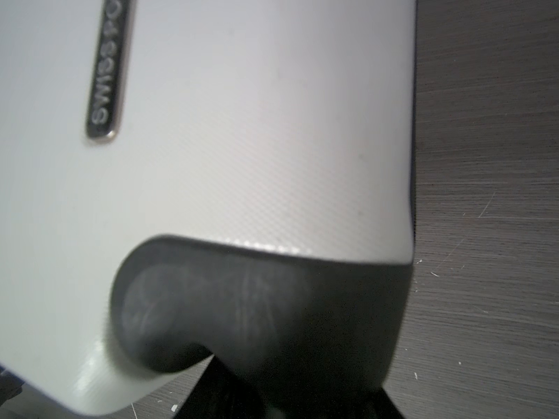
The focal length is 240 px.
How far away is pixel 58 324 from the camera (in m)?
0.075

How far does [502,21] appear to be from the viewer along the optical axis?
23.0cm

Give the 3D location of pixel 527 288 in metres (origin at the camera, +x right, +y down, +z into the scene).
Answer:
(0.229, 0.068, 0.206)

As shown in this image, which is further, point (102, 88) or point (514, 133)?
point (514, 133)

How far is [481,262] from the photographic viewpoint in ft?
0.720

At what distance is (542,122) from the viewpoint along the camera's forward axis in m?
0.213

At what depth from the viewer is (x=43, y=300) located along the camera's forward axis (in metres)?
0.077

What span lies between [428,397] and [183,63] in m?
0.317

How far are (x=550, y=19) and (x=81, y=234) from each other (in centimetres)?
39.5

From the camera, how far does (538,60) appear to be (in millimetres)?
218

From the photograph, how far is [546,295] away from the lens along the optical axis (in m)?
0.201

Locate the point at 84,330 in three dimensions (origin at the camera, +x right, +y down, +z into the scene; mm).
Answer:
(-58, 34, 72)

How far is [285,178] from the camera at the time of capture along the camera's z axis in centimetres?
5.3

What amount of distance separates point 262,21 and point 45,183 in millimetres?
85

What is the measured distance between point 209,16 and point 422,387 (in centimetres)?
31.5

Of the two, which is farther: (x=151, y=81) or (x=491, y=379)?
(x=491, y=379)

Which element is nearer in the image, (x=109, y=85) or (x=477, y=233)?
(x=109, y=85)

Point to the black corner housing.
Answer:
(256, 308)
